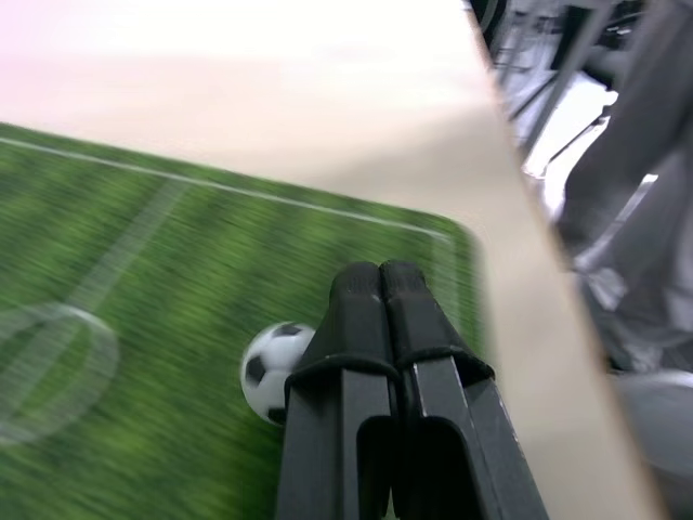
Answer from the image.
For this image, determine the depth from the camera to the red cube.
I can't spot any red cube.

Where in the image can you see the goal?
I can't see the goal here.

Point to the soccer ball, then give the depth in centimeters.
(273, 369), 10.4 cm

